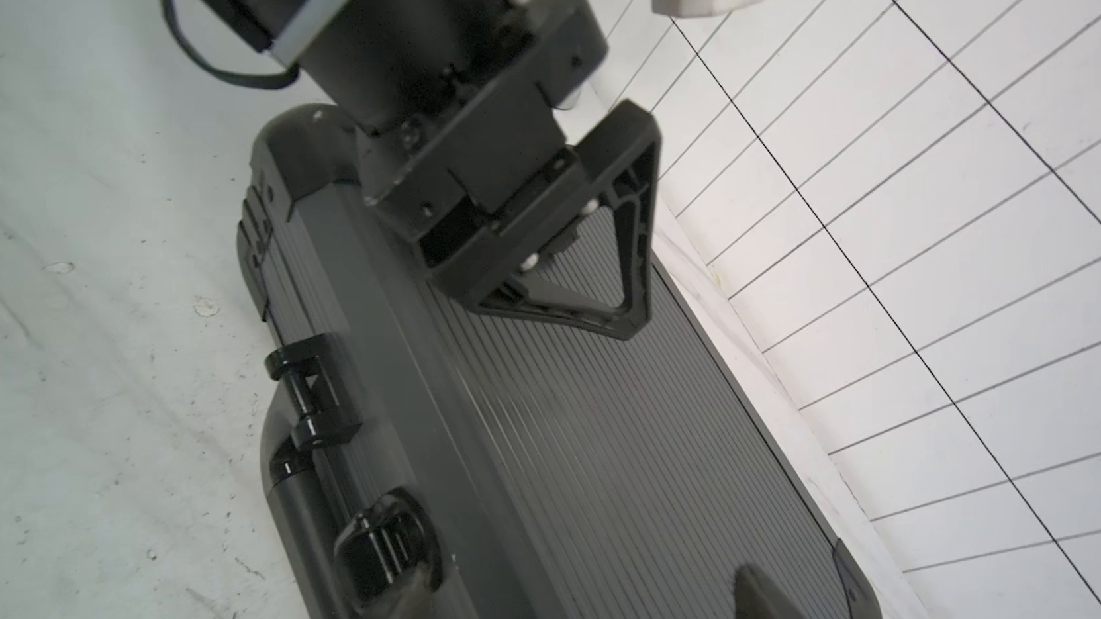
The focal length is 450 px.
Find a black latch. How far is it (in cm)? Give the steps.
Pixel: (298, 365)
Opposite edges: (294, 342), (330, 445)
Size in the image = sqrt((330 - 294)^2 + (445 - 342)^2) = 109 px
Real size ≈ 3.7 cm
Distance from the camera = focal length * real size / size in the image = 450 * 3.7 / 109 = 15.3 cm
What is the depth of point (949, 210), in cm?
43.9
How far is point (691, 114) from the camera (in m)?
0.592
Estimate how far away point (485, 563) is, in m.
0.133
